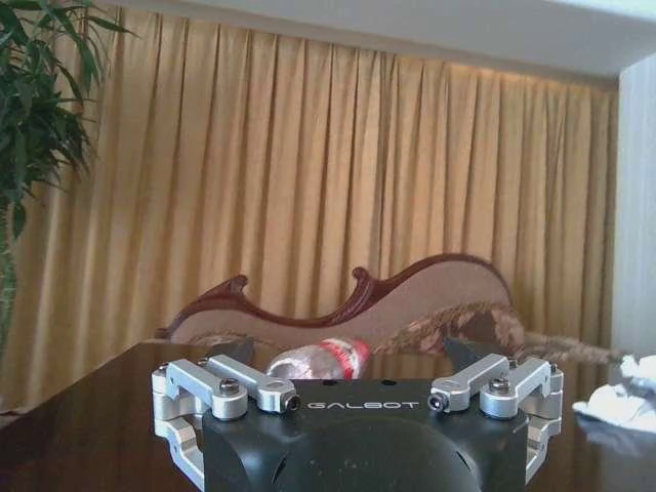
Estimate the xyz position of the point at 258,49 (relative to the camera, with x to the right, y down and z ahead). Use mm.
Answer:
(-427, -1213, 2412)

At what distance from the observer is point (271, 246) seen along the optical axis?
238.4cm

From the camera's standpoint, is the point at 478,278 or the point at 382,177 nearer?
the point at 478,278

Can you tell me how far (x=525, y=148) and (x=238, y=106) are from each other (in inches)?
75.50

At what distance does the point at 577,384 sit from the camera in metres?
0.579

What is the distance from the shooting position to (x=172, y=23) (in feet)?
7.618

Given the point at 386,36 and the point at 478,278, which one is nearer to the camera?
the point at 478,278

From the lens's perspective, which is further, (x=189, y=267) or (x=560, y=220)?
(x=560, y=220)

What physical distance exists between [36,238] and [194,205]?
838 mm

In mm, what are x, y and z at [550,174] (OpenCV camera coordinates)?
(1504, -520, 2725)

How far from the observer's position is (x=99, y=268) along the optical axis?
7.216 feet

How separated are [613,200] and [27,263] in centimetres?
358.7

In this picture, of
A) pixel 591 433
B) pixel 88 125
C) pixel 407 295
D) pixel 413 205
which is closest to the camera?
pixel 591 433

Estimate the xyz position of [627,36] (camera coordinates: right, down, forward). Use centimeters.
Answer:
(153.6, -110.8, 206.3)

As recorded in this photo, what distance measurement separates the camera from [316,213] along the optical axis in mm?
2443

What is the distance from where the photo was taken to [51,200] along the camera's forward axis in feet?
7.108

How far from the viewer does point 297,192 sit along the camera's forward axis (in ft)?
7.944

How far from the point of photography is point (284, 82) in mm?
2433

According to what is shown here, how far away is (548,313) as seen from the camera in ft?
8.935

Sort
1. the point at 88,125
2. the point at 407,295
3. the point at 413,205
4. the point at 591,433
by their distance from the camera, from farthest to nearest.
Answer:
the point at 413,205, the point at 88,125, the point at 407,295, the point at 591,433

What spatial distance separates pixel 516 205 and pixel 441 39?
1.172 m

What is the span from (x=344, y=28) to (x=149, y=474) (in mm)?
2400

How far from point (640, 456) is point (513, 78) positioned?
9.522ft
